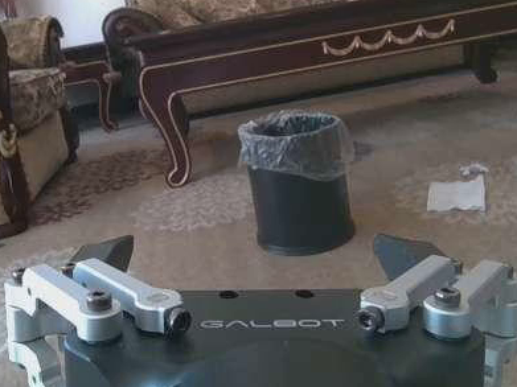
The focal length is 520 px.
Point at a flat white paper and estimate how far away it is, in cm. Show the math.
Location: (456, 193)
Edge pixels: (429, 194), (485, 194)
Span in the image = 485 − 429 = 56 px
Actual span ≈ 12.8 cm
Distance = focal length × actual span ÷ span in the image = 520 × 12.8 ÷ 56 = 118.9 cm
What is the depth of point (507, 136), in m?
1.641
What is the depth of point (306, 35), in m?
1.677
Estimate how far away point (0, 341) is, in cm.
89.9
